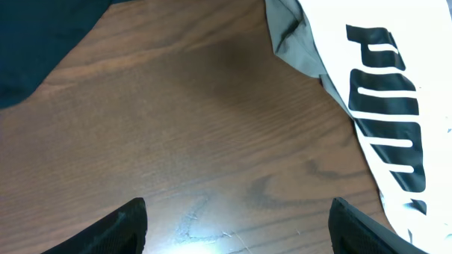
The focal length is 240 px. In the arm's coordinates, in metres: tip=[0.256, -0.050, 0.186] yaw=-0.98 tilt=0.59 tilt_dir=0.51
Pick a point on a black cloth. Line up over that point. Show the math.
Black cloth: at (47, 22)
Going straight down, the gripper lands at: (229, 183)
Error right in the picture: about -0.231 m
Error up in the picture: about 0.198 m
Picture right, in the arm's axes = (cos(yaw), sin(yaw)) = (cos(-0.98), sin(-0.98)) = (0.557, -0.830)
Picture up, in the arm's axes = (-sin(yaw), cos(yaw)) = (0.830, 0.557)
Move = error right * picture right + error up * picture up = -0.231 * (0.557, -0.830) + 0.198 * (0.830, 0.557) = (0.036, 0.302) m
Goal = tip + move = (0.256, -0.050) + (0.036, 0.302) = (0.292, 0.252) m
Distance to move = sqrt(0.036^2 + 0.302^2) = 0.304 m
Lined up before the move (within 0.02 m)? 0.304 >= 0.02, so no
